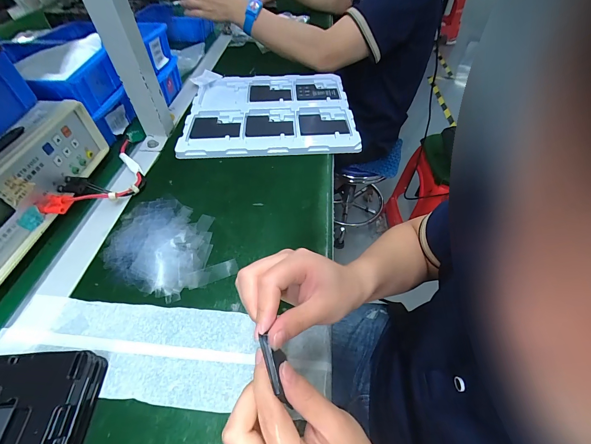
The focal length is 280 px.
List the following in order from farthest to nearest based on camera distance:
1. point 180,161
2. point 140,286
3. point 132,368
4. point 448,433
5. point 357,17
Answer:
point 357,17, point 180,161, point 140,286, point 132,368, point 448,433

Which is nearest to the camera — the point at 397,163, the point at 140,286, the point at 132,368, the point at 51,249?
the point at 132,368

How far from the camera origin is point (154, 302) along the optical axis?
31.6 centimetres

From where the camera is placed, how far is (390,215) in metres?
1.374

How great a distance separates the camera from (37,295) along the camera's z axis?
321 mm

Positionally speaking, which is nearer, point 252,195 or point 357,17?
point 252,195

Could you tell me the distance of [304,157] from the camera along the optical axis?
19.03 inches

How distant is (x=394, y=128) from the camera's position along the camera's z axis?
89.7 centimetres

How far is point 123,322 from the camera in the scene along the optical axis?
303mm

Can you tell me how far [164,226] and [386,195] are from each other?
3.478 ft

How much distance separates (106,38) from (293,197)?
334mm

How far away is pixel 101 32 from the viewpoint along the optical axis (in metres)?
0.375

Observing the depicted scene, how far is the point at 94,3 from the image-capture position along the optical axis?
34.8cm

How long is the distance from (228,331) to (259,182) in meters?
0.234

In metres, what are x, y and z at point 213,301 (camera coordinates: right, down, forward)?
(-0.094, 0.091, 0.320)

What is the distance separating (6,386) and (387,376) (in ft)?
1.348

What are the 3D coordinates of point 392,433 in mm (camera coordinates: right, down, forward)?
(114, 247, 326)

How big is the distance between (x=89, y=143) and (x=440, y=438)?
57.0cm

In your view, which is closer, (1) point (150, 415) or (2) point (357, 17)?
(1) point (150, 415)

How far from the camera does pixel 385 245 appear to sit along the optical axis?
345 millimetres

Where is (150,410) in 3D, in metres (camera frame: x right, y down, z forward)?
(-0.132, 0.170, 0.253)

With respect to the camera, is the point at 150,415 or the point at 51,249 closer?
the point at 150,415

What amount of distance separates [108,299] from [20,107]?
0.284 meters
